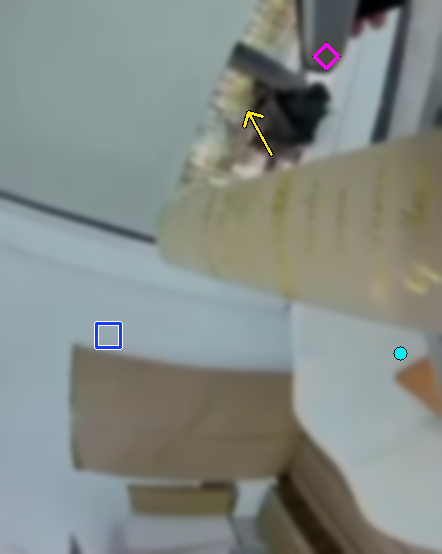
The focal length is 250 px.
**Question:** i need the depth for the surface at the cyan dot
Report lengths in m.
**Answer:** 0.433m

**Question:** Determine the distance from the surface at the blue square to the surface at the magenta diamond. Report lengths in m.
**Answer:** 0.936m

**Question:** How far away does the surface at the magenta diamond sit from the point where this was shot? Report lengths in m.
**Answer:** 0.101m

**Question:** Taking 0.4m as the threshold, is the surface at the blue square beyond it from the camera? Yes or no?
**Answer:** yes

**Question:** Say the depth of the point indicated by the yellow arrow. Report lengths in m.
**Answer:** 1.042m

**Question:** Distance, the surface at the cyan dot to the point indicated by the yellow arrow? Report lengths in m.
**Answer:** 1.147m

